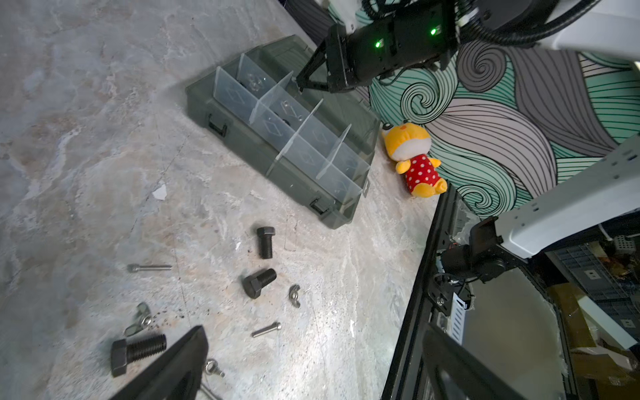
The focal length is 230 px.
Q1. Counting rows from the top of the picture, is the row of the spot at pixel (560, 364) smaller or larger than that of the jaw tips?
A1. larger

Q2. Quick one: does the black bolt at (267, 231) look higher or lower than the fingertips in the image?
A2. higher

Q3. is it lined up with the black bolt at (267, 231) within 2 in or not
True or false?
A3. false

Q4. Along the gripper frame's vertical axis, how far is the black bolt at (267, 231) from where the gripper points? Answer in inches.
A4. down: 3.3 in

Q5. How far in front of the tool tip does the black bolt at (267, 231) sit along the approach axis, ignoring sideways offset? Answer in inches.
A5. approx. 7.8 in

